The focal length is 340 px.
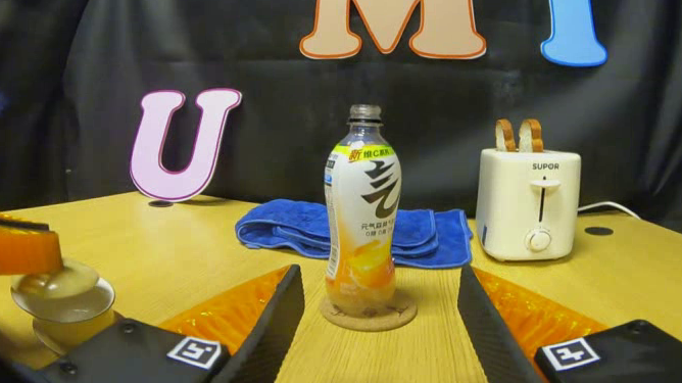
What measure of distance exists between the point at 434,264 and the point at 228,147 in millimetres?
503

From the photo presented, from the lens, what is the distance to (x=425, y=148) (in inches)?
22.44

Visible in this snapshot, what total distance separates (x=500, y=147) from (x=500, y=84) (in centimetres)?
16.8

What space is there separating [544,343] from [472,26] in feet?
1.906

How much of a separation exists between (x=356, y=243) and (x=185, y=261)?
10.00 inches

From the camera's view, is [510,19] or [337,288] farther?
[510,19]

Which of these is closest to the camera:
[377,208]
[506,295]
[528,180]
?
[506,295]

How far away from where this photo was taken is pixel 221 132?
620 millimetres

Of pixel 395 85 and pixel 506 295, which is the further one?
pixel 395 85

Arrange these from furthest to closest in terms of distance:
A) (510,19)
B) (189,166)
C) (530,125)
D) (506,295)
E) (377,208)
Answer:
(189,166) → (510,19) → (530,125) → (377,208) → (506,295)

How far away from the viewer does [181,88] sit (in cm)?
64.4

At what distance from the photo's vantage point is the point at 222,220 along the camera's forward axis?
1.800ft

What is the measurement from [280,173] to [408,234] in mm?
327

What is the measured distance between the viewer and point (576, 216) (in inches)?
12.49

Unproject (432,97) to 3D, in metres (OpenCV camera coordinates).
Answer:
(0.161, -0.187, 0.535)

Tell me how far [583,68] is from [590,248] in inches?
14.89

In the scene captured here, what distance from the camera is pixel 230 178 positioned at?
0.691m

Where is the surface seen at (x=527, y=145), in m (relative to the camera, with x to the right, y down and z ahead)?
(0.262, -0.065, 0.400)

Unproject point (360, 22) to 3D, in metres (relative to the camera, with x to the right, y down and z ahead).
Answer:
(0.029, -0.351, 0.525)

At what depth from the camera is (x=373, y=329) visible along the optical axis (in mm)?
251

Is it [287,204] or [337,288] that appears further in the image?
[287,204]

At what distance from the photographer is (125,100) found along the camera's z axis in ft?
2.082

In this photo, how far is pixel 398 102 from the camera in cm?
55.3
